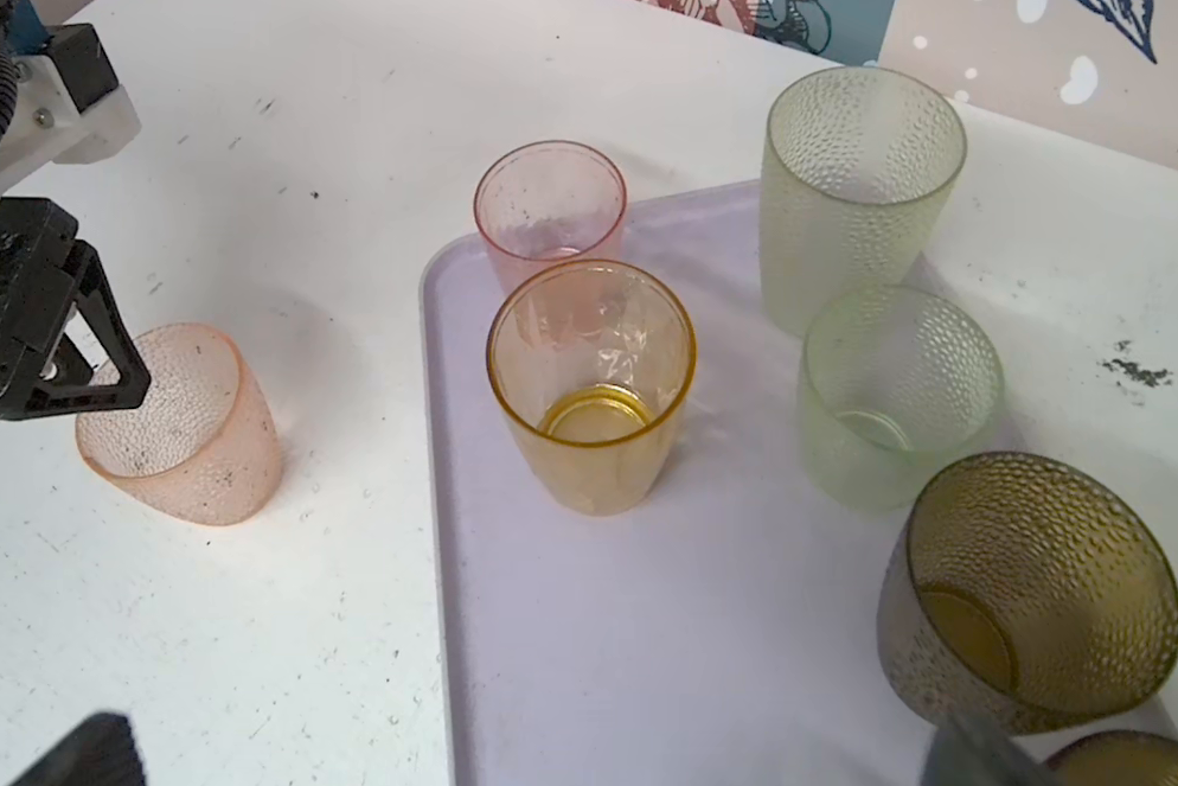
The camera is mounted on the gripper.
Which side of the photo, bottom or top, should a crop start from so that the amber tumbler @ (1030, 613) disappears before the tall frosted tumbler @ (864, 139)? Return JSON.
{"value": "bottom"}
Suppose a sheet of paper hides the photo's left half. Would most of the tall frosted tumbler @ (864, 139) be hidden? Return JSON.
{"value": "no"}
